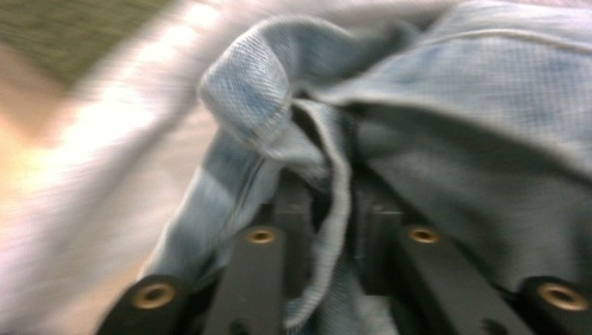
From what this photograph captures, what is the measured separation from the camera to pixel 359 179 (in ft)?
0.28

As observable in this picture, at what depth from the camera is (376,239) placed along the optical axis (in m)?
0.07

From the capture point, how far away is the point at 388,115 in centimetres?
9.1

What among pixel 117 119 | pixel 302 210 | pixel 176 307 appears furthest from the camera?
pixel 117 119

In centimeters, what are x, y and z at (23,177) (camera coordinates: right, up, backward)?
(-14.2, -0.6, -15.7)

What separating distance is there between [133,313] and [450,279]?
0.185ft

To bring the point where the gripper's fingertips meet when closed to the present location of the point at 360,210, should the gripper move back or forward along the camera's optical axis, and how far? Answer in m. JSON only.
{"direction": "back", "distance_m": 0.036}

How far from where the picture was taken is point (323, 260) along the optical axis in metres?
0.08

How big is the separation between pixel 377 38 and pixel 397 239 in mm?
78

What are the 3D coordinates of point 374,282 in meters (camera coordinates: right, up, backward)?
(0.020, -0.029, -0.076)

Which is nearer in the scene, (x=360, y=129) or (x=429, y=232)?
(x=429, y=232)

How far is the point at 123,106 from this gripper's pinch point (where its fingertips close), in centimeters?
12.9

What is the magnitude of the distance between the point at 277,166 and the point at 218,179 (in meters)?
0.02

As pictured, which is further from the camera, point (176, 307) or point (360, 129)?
point (360, 129)

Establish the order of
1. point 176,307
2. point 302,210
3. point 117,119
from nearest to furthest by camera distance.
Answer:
point 176,307
point 302,210
point 117,119

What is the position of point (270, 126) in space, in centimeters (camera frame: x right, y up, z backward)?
(-0.7, 1.2, -9.0)

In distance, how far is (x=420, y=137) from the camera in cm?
8.8

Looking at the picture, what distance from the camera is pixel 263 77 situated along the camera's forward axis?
0.291 feet

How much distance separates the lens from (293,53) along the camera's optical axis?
9.8cm

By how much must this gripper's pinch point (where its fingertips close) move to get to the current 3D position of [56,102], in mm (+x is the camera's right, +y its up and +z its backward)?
(-151, 45, -67)

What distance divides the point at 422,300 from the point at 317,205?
0.131 feet

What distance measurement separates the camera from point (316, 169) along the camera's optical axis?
89mm

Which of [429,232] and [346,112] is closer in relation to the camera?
[429,232]

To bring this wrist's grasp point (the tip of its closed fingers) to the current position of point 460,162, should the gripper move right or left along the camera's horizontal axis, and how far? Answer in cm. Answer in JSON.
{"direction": "right", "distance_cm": 3.7}

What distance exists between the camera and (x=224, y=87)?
0.09m
